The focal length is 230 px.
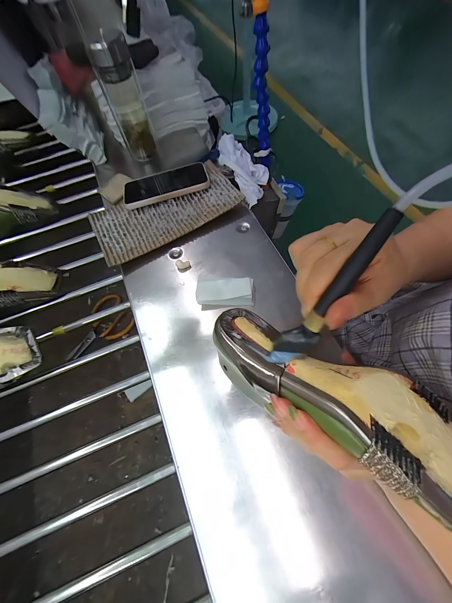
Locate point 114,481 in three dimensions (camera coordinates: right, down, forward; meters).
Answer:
(-0.216, 0.347, 0.453)

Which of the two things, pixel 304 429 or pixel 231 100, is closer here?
pixel 304 429

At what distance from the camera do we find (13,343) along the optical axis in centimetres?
32.0

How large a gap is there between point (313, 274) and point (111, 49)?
46.1cm

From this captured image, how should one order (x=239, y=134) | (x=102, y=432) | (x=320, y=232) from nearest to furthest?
(x=320, y=232) < (x=102, y=432) < (x=239, y=134)

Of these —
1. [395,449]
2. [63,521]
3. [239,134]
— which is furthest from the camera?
[239,134]

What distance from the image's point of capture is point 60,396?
531 mm

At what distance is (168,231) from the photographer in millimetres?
394

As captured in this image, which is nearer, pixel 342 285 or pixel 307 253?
pixel 342 285

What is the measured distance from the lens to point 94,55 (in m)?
0.351

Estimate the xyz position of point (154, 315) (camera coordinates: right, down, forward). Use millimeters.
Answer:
(-189, 37, 622)

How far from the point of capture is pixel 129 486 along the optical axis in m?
0.302

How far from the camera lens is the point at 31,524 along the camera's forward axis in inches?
17.04

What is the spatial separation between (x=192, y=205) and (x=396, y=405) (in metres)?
0.393

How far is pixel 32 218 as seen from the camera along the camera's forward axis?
471 millimetres

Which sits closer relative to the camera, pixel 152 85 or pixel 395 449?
pixel 395 449

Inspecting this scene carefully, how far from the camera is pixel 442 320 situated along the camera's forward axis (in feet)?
0.674

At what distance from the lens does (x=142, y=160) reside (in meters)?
0.497

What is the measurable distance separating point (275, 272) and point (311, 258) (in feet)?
0.579

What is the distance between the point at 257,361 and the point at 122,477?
0.442 meters

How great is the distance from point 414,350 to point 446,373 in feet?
0.123

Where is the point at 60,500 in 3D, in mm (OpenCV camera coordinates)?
(-314, 377, 444)

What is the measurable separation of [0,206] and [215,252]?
1.376 feet
